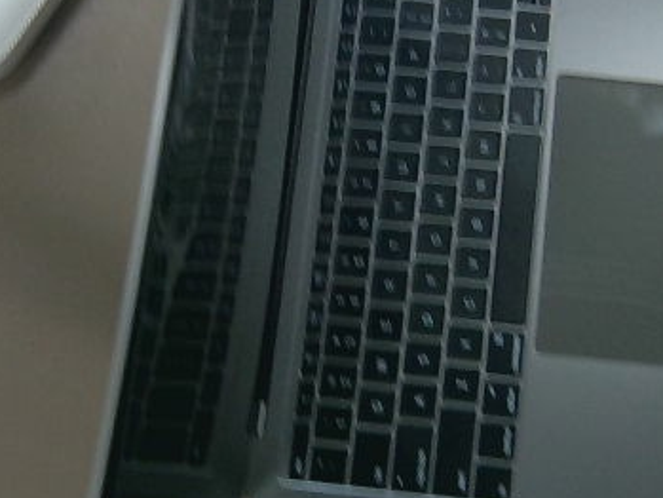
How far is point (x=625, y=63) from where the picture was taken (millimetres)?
About 409 millimetres.

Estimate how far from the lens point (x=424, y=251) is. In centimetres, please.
I'd say 40.5 centimetres.

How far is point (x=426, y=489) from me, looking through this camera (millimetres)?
Looks like 407 millimetres.

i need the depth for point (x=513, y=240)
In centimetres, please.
Looks like 40.6 centimetres.

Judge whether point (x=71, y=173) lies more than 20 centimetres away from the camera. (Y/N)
Y

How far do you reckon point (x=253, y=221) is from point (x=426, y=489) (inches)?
That's roughly 6.1 inches.

